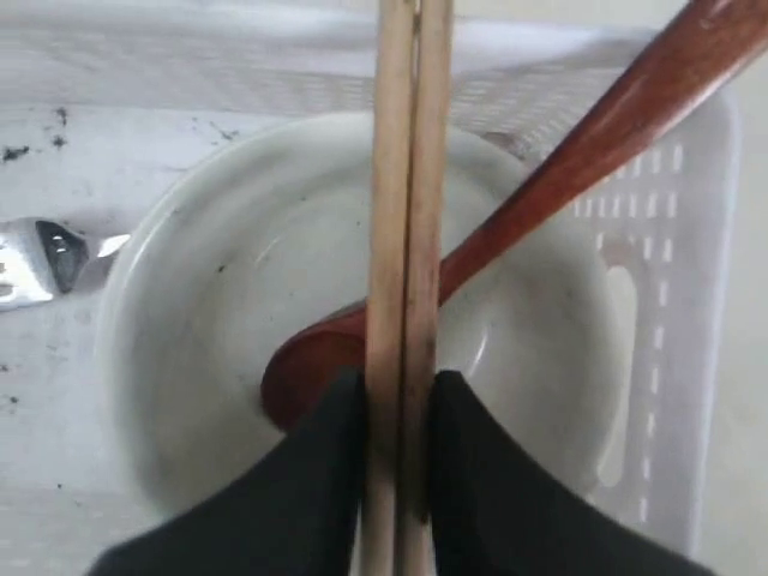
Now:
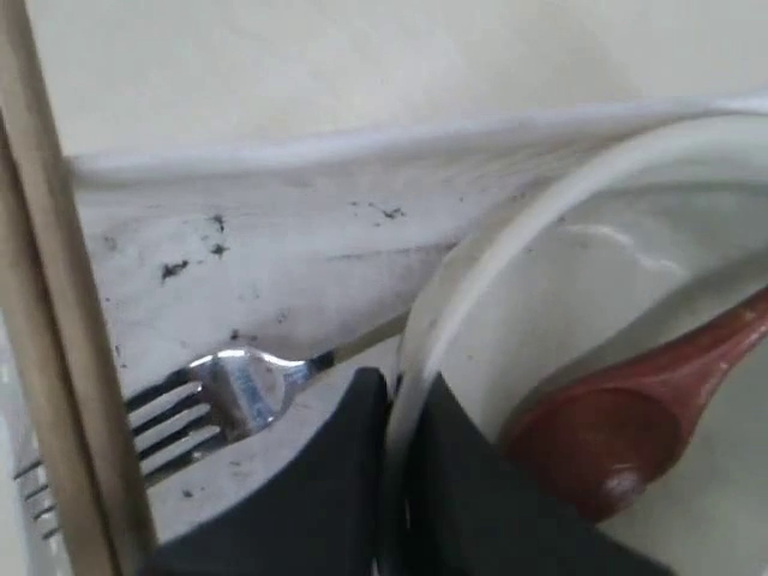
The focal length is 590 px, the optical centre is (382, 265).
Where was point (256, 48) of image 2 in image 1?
out of view
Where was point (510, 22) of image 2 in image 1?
out of view
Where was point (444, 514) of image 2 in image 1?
on the gripper
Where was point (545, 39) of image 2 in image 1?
out of view
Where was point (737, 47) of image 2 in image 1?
out of view
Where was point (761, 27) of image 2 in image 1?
out of view
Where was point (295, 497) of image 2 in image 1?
on the gripper
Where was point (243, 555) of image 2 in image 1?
on the gripper
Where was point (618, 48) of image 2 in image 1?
out of view
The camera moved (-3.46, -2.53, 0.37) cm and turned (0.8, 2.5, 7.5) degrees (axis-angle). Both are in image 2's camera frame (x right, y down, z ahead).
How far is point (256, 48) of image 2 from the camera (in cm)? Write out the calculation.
Same point in image 1: out of view, so can't triangulate
Depth ≈ 18.3 cm
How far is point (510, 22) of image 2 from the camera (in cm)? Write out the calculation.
Same point in image 1: out of view, so can't triangulate
Depth ≈ 18.9 cm
